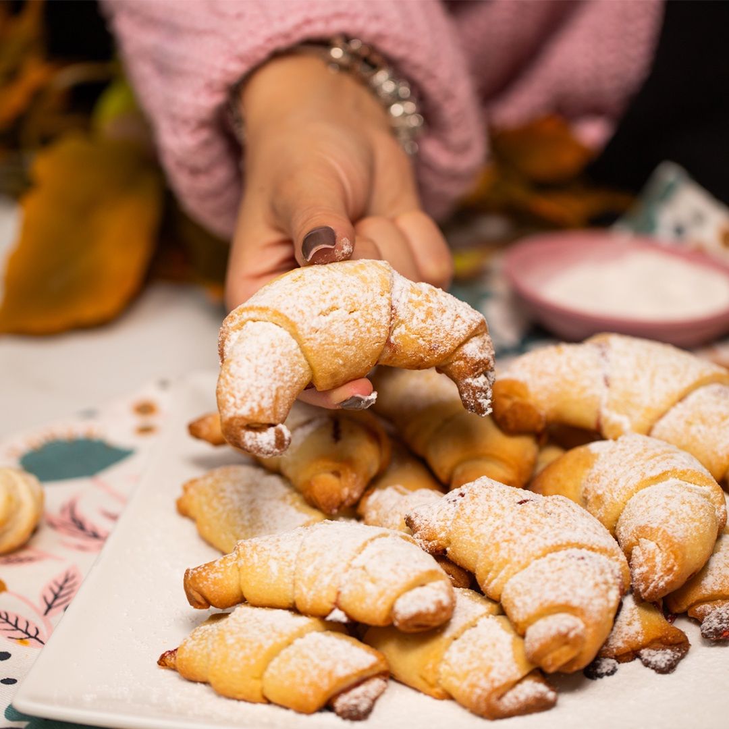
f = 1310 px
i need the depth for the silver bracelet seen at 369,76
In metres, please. 0.49
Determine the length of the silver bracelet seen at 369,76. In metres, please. 0.07
